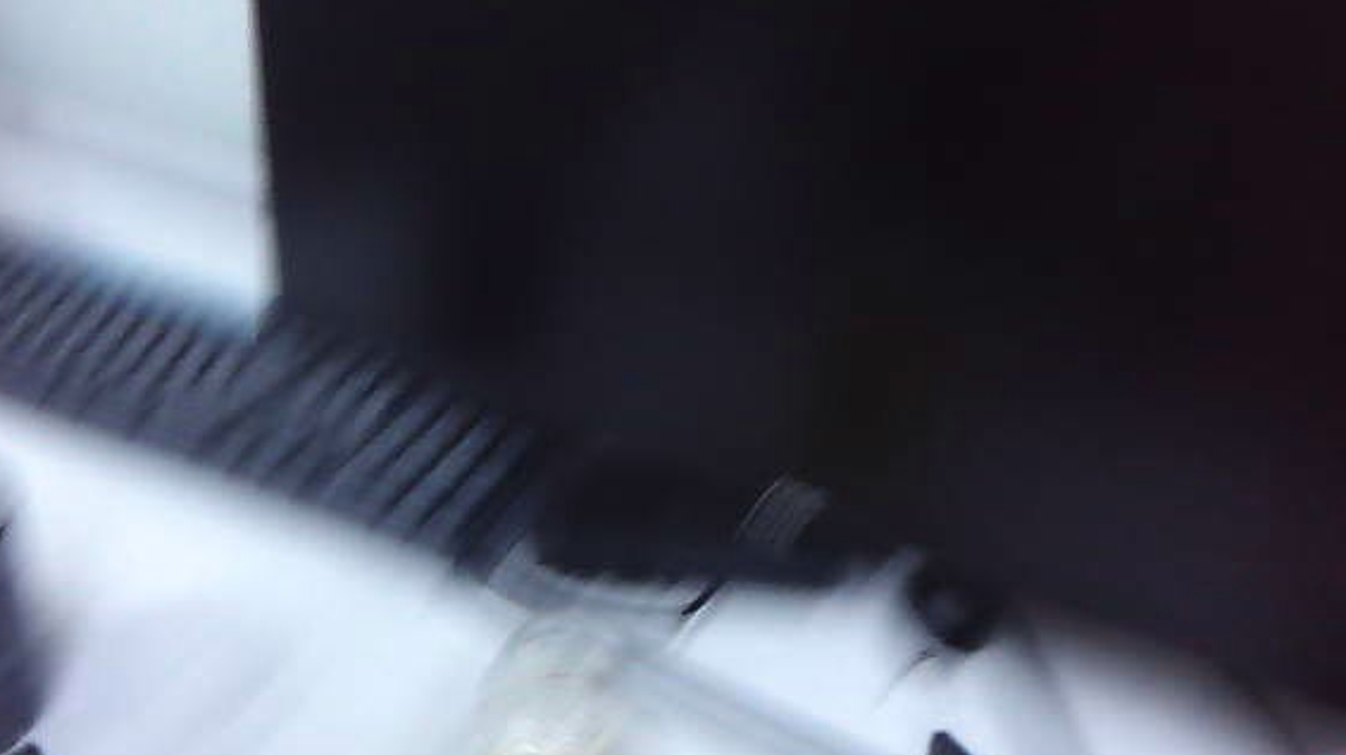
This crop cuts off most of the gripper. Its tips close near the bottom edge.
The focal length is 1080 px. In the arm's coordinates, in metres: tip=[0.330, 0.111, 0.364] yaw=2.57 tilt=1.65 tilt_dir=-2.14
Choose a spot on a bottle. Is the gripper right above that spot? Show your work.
Bottle: at (549, 749)
Spot straight below the gripper: below the image
Error right in the image ≈ 0.018 m
Error up in the image ≈ 0.248 m
Image right, in the arm's axes = (cos(yaw), sin(yaw)) = (cos(2.57), sin(2.57)) = (-0.841, 0.541)
Image up, in the arm's axes = (-sin(yaw), cos(yaw)) = (-0.541, -0.841)
Move = error right × image right + error up × image up = 0.018 × (-0.841, 0.541) + 0.248 × (-0.541, -0.841) = (-0.149, -0.199) m
New position = tip + move = (0.330, 0.111) + (-0.149, -0.199) = (0.181, -0.088) m
Length of the move = √((-0.149)² + (-0.199)²) = 0.249 m
Lined up (within 0.02 m)? 0.249 ≥ 0.02, so no
